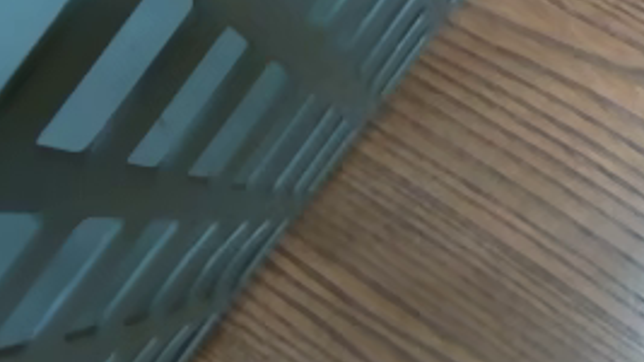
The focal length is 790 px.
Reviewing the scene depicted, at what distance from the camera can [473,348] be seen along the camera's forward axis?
27.6 centimetres

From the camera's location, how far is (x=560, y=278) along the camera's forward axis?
0.885 feet

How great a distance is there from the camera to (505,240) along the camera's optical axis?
0.277m

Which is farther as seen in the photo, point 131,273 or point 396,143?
point 396,143

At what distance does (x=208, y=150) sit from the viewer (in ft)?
0.591

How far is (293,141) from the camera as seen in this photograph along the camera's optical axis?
23.1 centimetres

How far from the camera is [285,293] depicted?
29.7cm

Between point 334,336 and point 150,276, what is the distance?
10.4 centimetres

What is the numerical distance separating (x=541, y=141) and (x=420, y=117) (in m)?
0.045

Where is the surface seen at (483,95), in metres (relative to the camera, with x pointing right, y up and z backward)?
(0.059, 0.032, -0.285)

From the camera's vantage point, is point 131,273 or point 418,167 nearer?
point 131,273

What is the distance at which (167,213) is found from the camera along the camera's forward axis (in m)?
0.185

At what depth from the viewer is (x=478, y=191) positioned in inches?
11.09

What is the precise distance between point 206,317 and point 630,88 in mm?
171

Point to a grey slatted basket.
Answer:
(90, 78)

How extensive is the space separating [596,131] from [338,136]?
0.302 feet

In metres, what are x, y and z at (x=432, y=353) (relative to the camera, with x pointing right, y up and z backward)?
(0.040, -0.062, -0.280)
